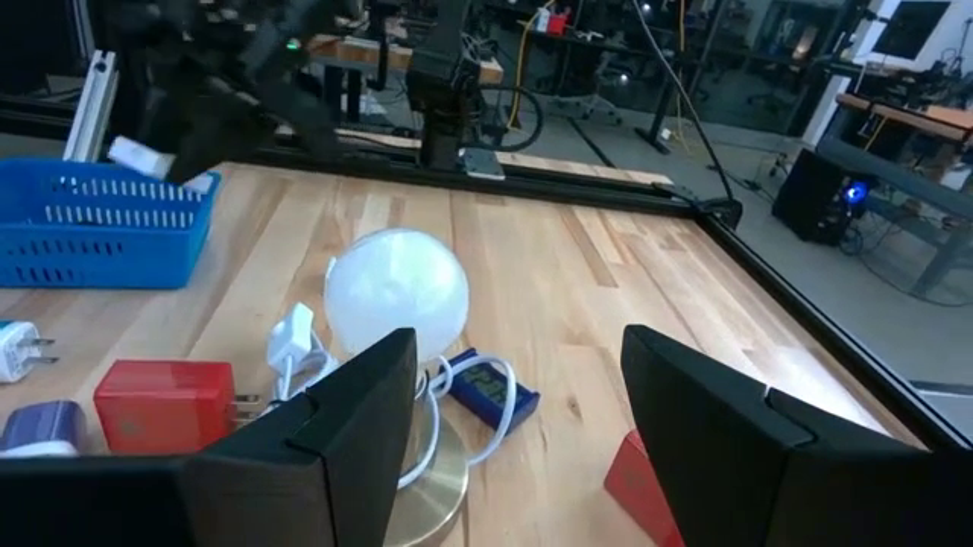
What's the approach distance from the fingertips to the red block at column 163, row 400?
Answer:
About 10.8 centimetres.
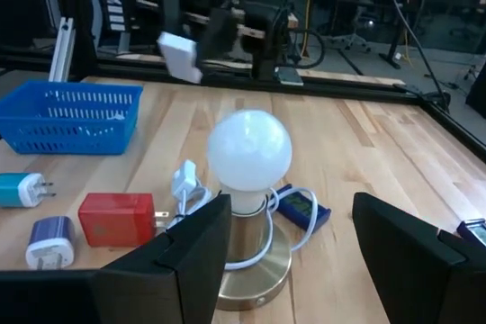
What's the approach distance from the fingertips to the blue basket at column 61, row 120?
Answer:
About 24.1 centimetres.
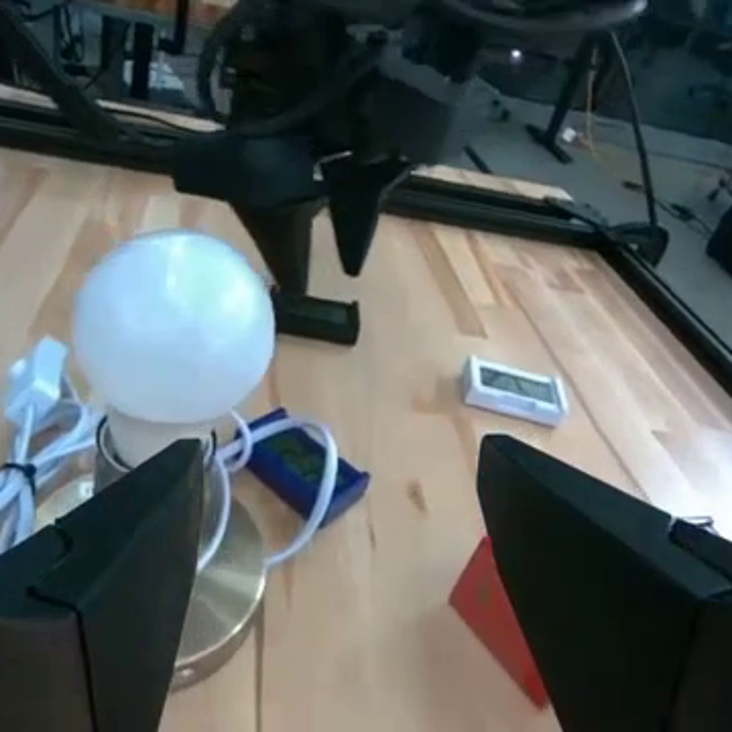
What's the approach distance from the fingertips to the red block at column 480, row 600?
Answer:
About 12.7 centimetres.
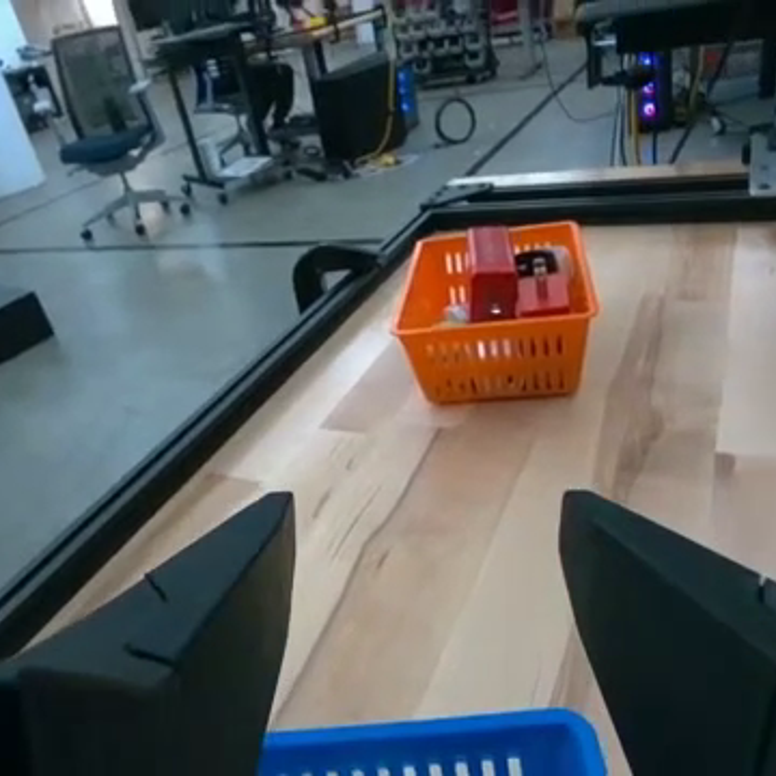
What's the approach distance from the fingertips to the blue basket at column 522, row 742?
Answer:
About 4.4 centimetres.
